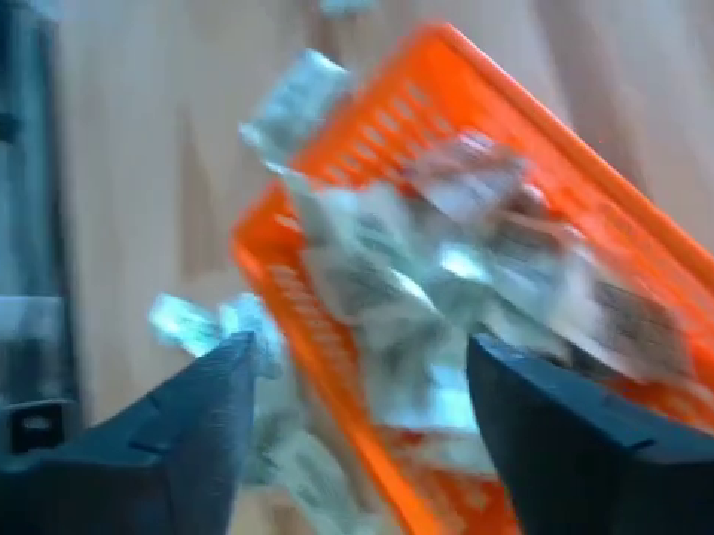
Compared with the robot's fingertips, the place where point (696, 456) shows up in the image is lower.
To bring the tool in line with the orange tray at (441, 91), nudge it right.
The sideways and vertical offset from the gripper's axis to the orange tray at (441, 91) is 1 in right and 2 in up.
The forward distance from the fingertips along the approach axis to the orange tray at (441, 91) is 4 in.
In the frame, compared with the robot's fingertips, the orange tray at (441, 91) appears higher.
